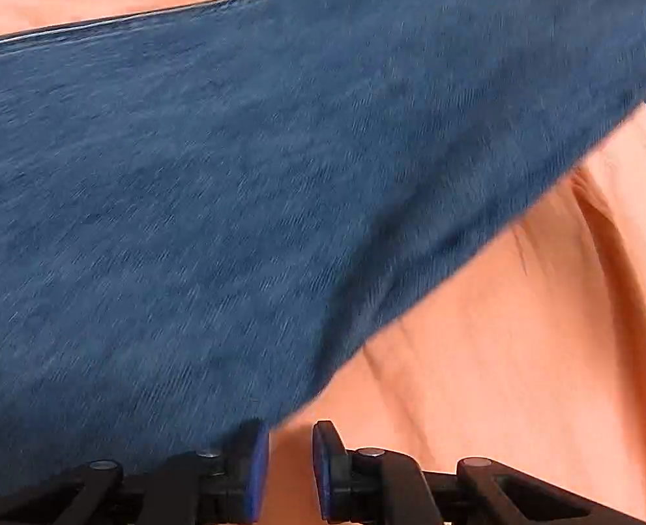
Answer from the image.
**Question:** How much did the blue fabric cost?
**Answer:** The photo can't tell us that.

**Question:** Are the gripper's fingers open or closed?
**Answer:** Slightly open

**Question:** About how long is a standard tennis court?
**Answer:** About 23.8 metres (78 feet)

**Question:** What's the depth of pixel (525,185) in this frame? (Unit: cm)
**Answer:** 20.3

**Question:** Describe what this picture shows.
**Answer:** A black two-fingered gripper is held near a piece of blue denim-like fabric lying on a wrinkled orange cloth.

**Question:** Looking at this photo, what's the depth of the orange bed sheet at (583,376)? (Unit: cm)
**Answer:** 21.1

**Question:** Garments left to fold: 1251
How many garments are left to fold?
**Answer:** 1251 garments

